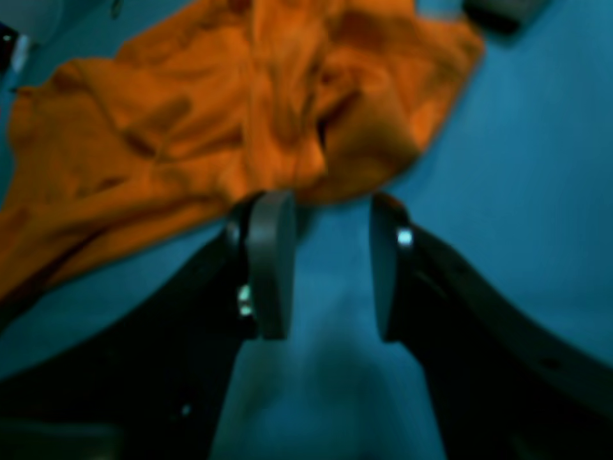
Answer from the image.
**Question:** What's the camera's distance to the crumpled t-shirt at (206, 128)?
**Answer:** 255 mm

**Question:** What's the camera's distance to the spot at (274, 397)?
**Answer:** 208 mm

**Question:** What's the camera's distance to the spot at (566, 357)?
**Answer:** 51 mm

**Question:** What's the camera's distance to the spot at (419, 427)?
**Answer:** 163 mm

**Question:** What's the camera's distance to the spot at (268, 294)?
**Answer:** 90 mm

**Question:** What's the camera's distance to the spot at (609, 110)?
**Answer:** 144 mm

